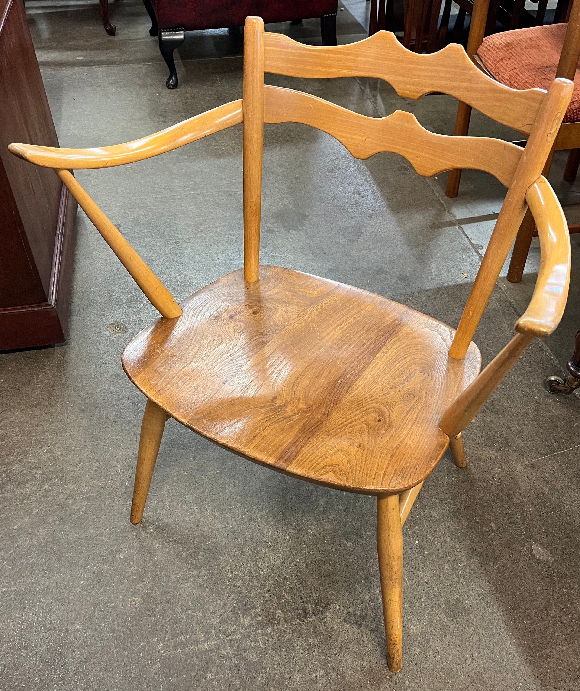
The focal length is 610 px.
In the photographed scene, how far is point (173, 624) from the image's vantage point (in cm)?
105

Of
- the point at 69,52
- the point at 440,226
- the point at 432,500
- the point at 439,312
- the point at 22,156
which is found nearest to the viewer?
the point at 22,156

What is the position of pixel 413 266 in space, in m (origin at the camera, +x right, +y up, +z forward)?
(0.37, 0.24, 1.82)

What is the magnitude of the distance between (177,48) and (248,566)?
291 centimetres

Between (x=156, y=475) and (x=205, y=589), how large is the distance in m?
0.28

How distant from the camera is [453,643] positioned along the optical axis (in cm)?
103

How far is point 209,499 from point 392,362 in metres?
0.53

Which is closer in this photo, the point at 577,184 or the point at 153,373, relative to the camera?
the point at 153,373

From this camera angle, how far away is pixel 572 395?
1447mm

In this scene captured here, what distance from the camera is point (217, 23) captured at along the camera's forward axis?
9.04 feet

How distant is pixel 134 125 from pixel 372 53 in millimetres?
1786

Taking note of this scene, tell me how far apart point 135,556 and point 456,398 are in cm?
70

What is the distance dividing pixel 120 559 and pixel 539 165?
3.17ft

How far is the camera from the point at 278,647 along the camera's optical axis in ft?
3.36

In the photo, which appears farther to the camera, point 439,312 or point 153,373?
point 439,312

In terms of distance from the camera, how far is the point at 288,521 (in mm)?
1200

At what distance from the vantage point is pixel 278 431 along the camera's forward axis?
0.82m

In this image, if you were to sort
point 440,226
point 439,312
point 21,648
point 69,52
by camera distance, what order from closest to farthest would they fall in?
point 21,648, point 439,312, point 440,226, point 69,52

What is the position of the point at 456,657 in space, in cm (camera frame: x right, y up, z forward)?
(28, -52, 102)

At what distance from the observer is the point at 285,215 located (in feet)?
6.63

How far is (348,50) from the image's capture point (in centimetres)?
92

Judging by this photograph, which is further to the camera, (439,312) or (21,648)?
(439,312)

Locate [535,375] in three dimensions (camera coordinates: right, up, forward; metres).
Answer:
(0.60, -0.07, 1.49)
